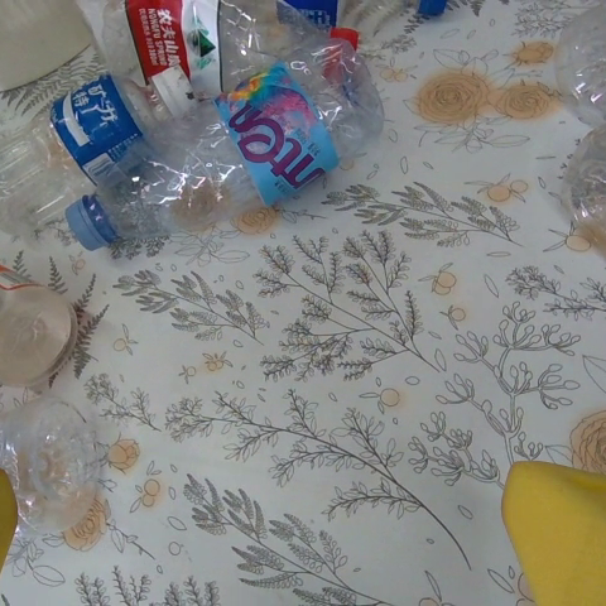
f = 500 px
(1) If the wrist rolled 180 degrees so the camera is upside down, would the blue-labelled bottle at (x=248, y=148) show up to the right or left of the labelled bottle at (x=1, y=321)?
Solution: left
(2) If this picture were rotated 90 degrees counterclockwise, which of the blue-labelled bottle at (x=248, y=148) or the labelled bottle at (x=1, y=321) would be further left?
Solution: the blue-labelled bottle
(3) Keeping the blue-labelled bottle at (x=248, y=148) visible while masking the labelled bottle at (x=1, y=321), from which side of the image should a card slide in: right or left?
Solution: left
